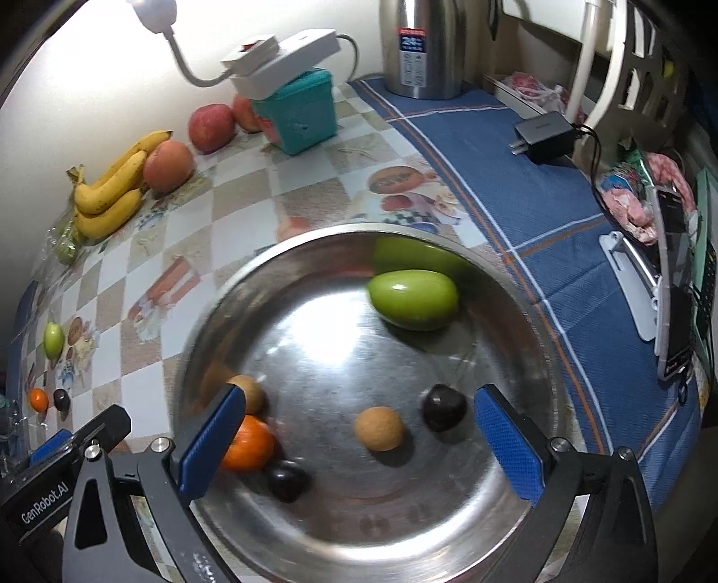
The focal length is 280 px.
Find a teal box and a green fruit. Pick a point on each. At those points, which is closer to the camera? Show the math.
Teal box: at (297, 116), depth ~ 23.0 cm
Green fruit: at (412, 298), depth ~ 15.4 cm
Compare the depths: 15.4 < 23.0
Closer to the camera: green fruit
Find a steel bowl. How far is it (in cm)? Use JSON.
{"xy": [430, 509], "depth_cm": 13.1}
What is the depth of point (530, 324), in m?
0.14
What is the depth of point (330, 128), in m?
0.27
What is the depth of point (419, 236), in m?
0.17
